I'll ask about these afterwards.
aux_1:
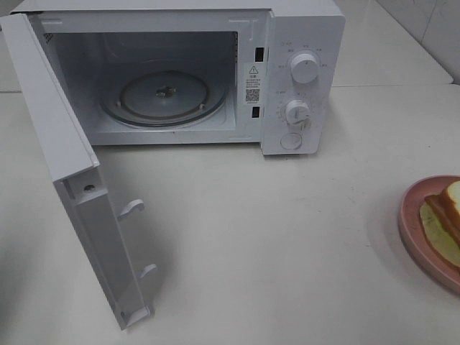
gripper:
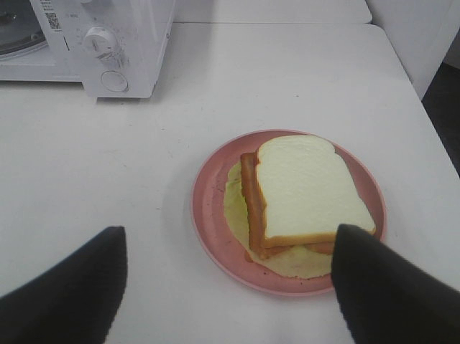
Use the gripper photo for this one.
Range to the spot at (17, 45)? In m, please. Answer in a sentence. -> That's 0.525 m.
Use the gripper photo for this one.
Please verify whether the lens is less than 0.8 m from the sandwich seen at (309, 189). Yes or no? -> Yes.
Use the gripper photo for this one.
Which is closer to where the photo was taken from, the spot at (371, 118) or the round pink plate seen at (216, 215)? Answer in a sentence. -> The closer one is the round pink plate seen at (216, 215).
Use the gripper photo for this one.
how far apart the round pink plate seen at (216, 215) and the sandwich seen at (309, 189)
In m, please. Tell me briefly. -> ~0.105 m
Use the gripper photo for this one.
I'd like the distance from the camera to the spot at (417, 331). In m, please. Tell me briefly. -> Approximately 0.074 m.
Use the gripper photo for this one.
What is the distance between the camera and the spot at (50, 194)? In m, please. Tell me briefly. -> Estimated at 0.427 m.
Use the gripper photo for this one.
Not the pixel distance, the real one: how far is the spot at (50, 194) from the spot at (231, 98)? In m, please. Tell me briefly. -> Close to 0.279 m.
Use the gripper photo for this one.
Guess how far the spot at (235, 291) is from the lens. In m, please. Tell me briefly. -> Somewhere near 0.349 m.
